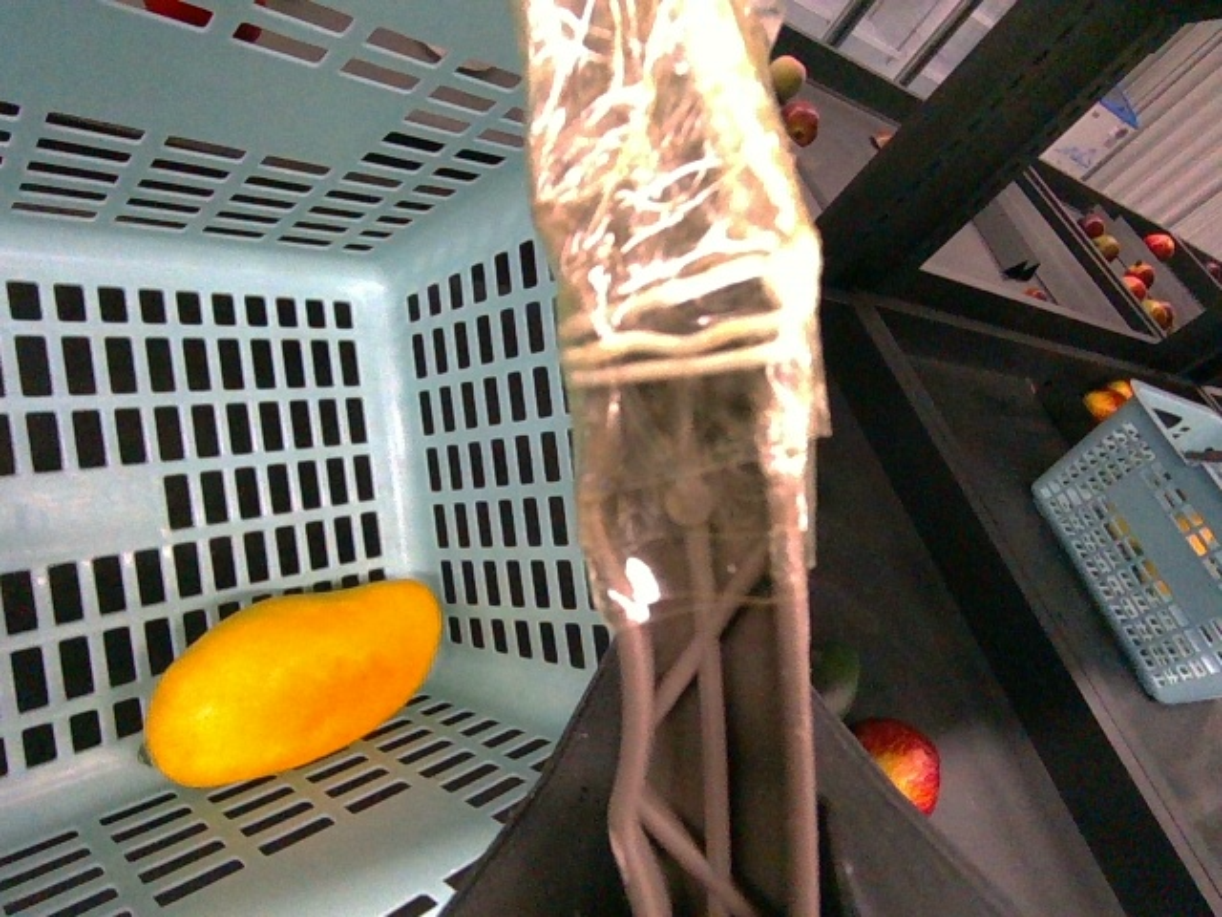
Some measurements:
Find the true width of the mango at column 291, row 682. [cm] Round it. Digits only. 6
Estimate the true distance between the mango at column 291, row 682 and the basket at column 191, row 383. [cm] Round it. Digits only. 13
